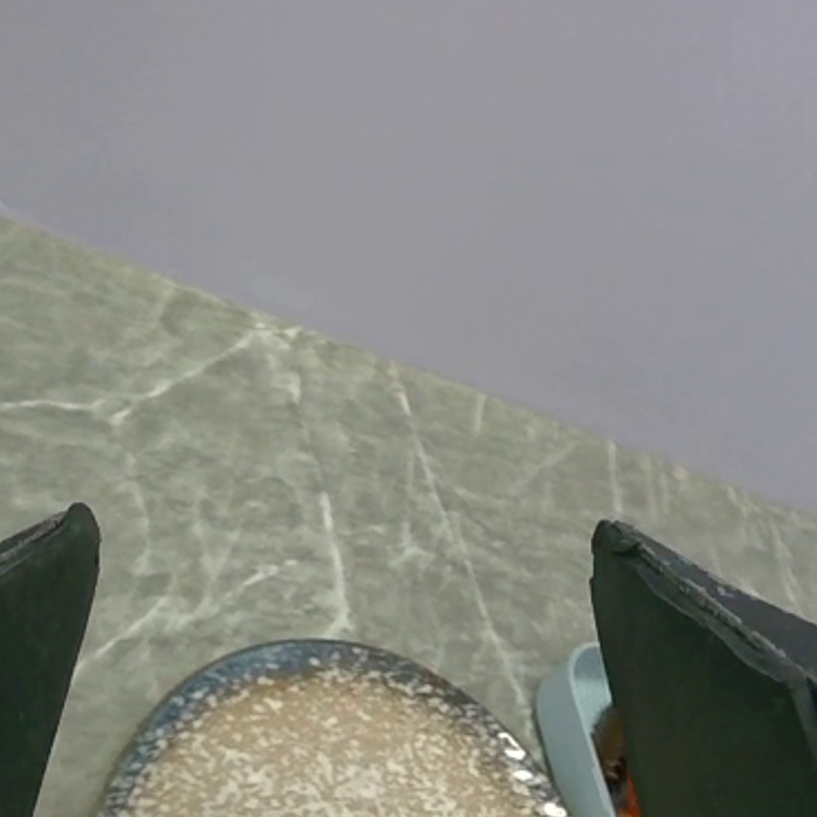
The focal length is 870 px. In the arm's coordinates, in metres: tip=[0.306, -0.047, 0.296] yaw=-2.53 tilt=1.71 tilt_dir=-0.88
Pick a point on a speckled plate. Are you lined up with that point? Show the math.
Speckled plate: pixel (317, 802)
Spot straight below the gripper: below the picture
Gap right in the picture ≈ 0.126 m
Gap up in the picture ≈ 0.098 m
Picture right, in the arm's axes = (cos(yaw), sin(yaw)) = (cos(-2.53), sin(-2.53)) = (-0.819, -0.574)
Picture up, in the arm's axes = (-sin(yaw), cos(yaw)) = (0.574, -0.819)
Move = gap right × picture right + gap up × picture up = 0.126 × (-0.819, -0.574) + 0.098 × (0.574, -0.819) = (-0.047, -0.153) m
Goal = tip + move = (0.306, -0.047) + (-0.047, -0.153) = (0.259, -0.200) m
Length of the move = √((-0.047)² + (-0.153)²) = 0.160 m
Lined up (within 0.02 m)? 0.160 ≥ 0.02, so no
